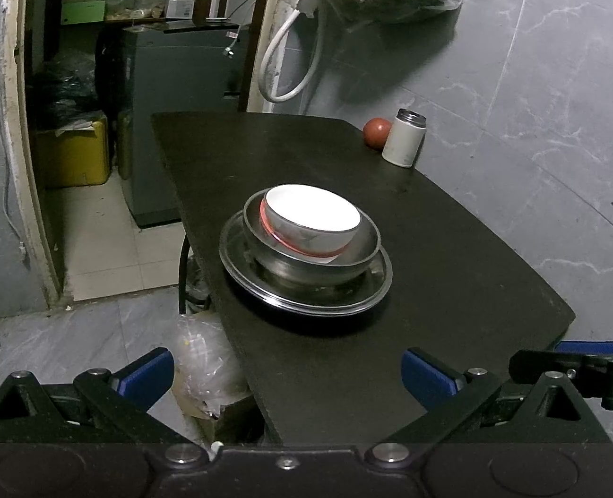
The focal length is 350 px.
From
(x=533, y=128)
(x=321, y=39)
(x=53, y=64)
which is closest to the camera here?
(x=533, y=128)

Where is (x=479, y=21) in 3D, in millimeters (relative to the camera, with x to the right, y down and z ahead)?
(310, -403, 468)

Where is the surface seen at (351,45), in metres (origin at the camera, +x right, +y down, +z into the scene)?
(0.119, -0.514, 0.774)

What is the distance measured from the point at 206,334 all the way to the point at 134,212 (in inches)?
38.04

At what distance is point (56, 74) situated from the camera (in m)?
1.275

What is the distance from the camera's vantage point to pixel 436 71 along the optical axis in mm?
583

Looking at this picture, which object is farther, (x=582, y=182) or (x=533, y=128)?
(x=533, y=128)

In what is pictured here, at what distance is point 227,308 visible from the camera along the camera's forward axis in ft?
1.000

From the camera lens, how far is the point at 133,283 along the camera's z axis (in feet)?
3.962

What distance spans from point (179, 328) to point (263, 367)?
49.2cm

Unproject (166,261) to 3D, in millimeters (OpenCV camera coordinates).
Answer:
(-565, 50, 1335)

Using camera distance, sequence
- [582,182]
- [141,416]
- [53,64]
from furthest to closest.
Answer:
[53,64] > [582,182] > [141,416]

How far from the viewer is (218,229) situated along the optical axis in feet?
1.302

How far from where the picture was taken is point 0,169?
0.655m

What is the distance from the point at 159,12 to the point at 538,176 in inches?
80.98

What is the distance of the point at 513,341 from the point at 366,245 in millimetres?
236

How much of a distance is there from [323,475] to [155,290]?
129.6 cm

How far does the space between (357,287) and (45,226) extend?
3.570ft

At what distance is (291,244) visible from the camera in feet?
0.922

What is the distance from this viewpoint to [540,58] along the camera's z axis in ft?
1.288

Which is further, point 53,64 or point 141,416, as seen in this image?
point 53,64

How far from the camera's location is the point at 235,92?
4.120 feet

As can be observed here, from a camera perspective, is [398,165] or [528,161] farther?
[398,165]
